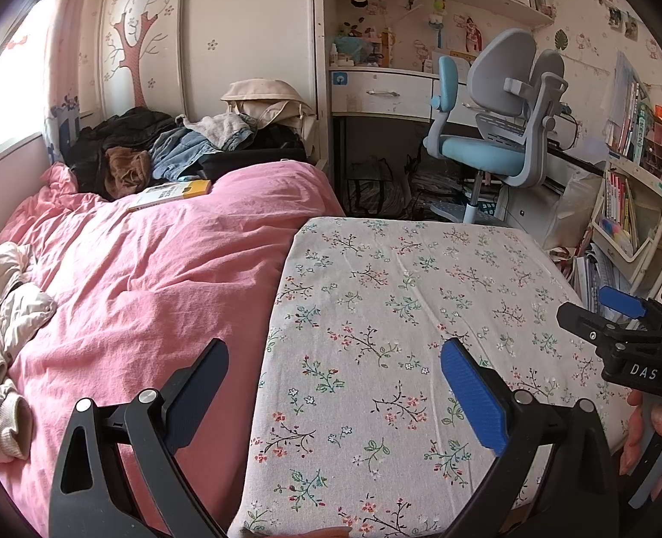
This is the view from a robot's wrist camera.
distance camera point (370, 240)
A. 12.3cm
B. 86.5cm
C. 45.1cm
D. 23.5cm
C.

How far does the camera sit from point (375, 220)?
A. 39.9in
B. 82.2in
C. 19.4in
C.

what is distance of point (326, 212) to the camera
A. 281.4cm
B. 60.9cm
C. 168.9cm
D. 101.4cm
B.

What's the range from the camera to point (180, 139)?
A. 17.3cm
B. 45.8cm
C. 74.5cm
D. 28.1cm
C.

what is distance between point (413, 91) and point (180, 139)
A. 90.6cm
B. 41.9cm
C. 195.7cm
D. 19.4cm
A.

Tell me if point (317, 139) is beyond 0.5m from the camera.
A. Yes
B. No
A.

